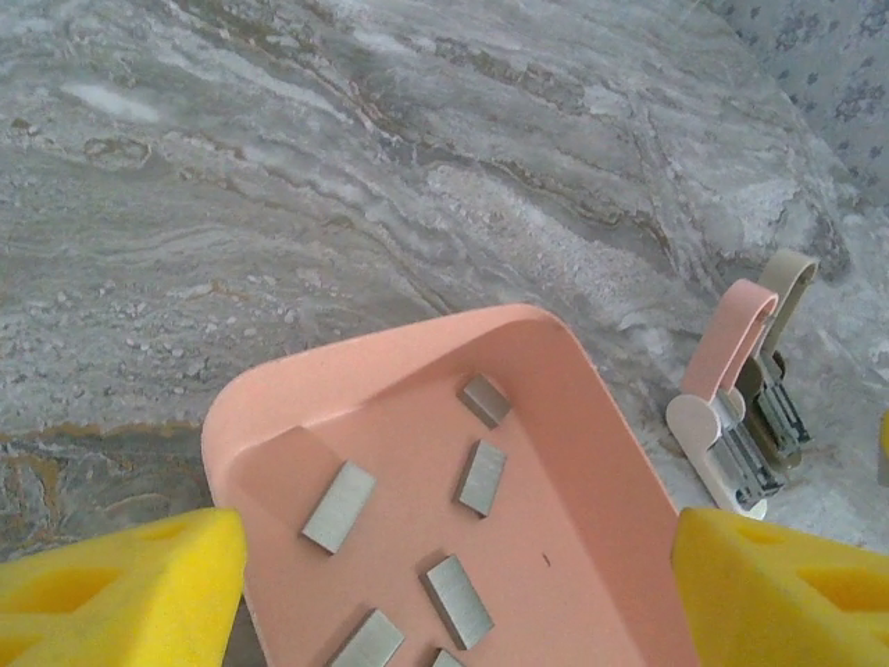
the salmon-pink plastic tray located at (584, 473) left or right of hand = right
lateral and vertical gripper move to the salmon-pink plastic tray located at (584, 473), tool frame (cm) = right: 4.7; down: 6.2
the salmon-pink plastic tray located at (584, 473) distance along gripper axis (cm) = 9.2
